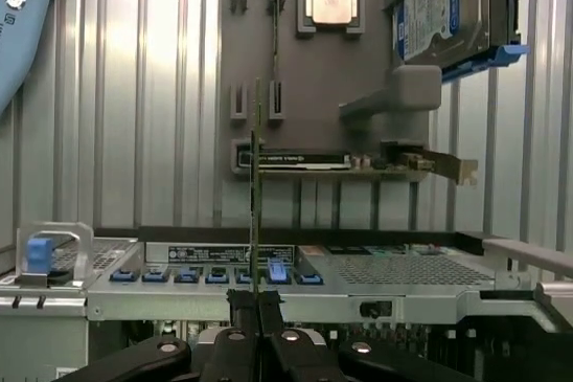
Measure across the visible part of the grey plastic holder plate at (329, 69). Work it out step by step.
Physical size ~ 17.0 cm
Edge pixels: (221, 68), (390, 43)
Apparent size = sqrt((390 - 221)**2 + (68 - 43)**2) = 171 px
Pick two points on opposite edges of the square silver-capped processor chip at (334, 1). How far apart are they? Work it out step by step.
Physical size ~ 4.5 cm
Edge pixels: (307, 1), (354, 1)
Apparent size = 354 - 307 = 47 px
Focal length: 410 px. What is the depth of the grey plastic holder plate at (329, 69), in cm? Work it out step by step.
Distance from the camera = focal length * physical size / apparent size = 410 * 17.0 / 171 = 40.8 cm
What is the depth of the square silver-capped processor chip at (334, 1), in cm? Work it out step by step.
Distance from the camera = focal length * physical size / apparent size = 410 * 4.5 / 47 = 39.3 cm
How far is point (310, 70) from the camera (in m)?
0.404
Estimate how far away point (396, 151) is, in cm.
38.4
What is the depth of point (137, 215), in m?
0.408
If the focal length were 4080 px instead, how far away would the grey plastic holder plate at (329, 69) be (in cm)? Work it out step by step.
Distance from the camera = focal length * physical size / apparent size = 4080 * 17.0 / 171 = 405.6 cm
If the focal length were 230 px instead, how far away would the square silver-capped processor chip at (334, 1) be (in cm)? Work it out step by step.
Distance from the camera = focal length * physical size / apparent size = 230 * 4.5 / 47 = 22.0 cm
